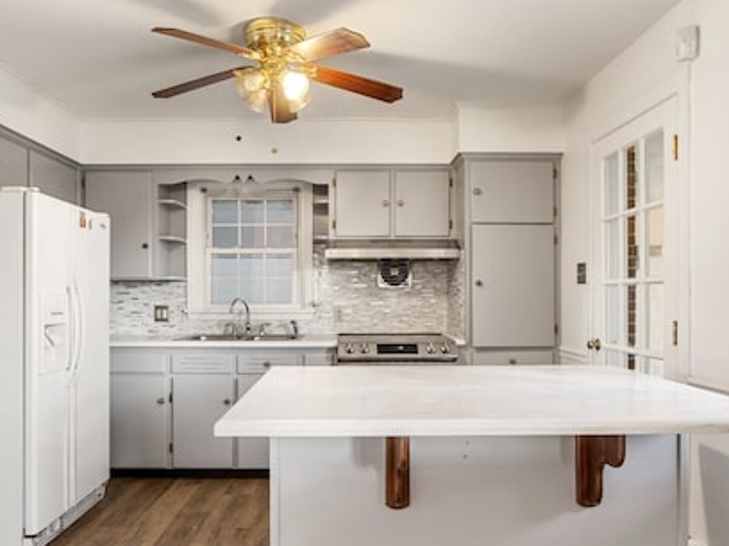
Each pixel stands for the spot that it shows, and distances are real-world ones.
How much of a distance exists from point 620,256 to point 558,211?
89cm

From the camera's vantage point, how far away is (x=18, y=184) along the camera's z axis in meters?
3.52

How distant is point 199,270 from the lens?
471 cm

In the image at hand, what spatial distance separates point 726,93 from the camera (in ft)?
7.69

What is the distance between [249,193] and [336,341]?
1.40m

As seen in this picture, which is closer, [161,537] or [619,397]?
[619,397]

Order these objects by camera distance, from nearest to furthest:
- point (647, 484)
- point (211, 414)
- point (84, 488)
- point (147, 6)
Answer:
point (647, 484) < point (147, 6) < point (84, 488) < point (211, 414)

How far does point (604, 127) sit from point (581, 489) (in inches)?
96.0

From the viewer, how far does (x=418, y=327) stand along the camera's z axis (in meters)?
4.71

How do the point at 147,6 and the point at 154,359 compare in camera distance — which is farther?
the point at 154,359

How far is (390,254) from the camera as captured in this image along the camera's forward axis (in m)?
4.32

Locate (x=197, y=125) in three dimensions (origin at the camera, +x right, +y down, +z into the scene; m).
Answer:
(-1.21, -1.06, 4.39)

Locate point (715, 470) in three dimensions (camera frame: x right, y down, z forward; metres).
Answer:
(1.39, 0.79, 2.37)

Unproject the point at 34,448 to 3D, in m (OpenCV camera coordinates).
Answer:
(-1.54, 0.82, 2.73)

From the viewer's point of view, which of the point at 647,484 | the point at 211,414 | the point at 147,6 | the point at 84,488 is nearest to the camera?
the point at 647,484

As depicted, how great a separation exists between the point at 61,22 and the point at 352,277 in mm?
2605

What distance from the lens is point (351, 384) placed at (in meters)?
1.82

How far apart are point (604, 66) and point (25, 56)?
3119mm

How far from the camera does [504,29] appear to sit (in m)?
2.96

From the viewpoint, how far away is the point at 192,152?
4.38 metres

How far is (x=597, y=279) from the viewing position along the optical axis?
11.6ft

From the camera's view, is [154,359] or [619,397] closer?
[619,397]

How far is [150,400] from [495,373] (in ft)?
9.06
